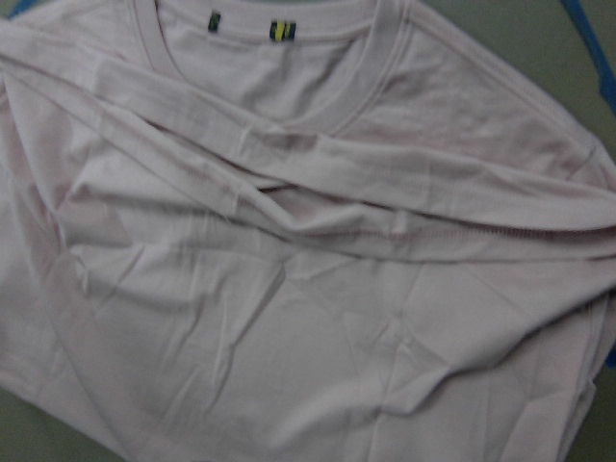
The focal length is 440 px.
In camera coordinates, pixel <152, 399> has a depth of 357 millimeters.
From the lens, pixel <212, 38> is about 306 millimeters away.
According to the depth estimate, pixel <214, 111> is 312 millimeters from the camera.
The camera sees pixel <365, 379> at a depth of 304 millimeters.
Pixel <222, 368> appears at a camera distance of 335 millimeters.
